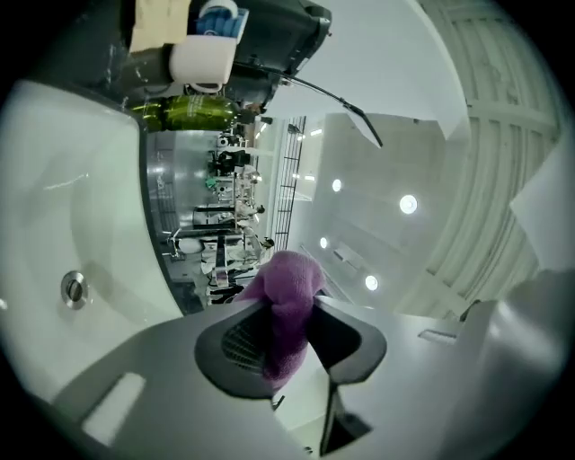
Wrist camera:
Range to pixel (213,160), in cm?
326.2 cm.
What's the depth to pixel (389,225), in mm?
3866 mm.
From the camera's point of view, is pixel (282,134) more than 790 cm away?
No.
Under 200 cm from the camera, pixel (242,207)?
No.
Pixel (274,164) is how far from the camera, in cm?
528.5 cm.
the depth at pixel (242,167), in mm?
3570 mm.
